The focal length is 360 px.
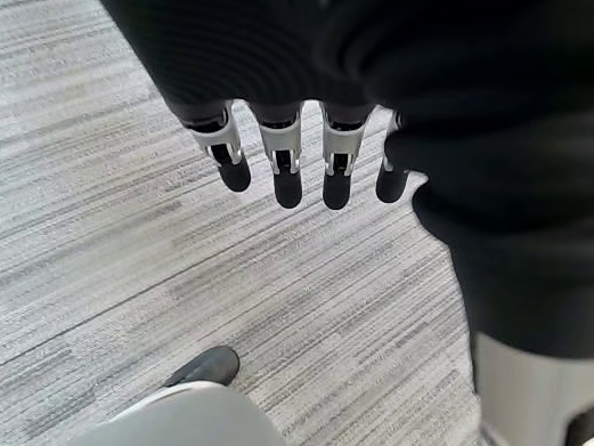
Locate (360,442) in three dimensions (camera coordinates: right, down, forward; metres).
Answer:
(0.097, 0.334, 0.522)

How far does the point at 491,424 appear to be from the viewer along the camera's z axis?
7.8cm

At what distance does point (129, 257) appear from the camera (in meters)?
0.56

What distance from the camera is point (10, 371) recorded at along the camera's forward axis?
1.598ft

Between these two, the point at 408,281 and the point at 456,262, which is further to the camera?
the point at 408,281

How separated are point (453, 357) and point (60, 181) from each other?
693 millimetres

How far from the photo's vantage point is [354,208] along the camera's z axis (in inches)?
24.86

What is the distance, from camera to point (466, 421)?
564 millimetres

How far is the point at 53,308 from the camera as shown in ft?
1.70

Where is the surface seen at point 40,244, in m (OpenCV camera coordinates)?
(-0.368, 0.032, 0.538)

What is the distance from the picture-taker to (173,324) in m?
0.54

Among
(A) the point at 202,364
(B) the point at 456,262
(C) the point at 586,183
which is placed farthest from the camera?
(A) the point at 202,364

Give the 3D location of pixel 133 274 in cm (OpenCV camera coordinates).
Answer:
(-24.5, 7.8, 55.2)

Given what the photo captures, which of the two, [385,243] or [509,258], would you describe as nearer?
[509,258]

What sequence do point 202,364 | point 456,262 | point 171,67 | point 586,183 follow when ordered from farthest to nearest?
1. point 202,364
2. point 171,67
3. point 456,262
4. point 586,183

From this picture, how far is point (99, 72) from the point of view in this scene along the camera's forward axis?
633mm

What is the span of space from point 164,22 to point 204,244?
0.53m

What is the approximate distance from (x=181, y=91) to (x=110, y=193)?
1.803ft

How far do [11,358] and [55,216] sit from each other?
0.665 ft

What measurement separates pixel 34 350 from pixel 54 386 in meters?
0.06

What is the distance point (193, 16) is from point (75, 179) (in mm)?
596

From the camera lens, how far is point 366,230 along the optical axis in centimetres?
62.6
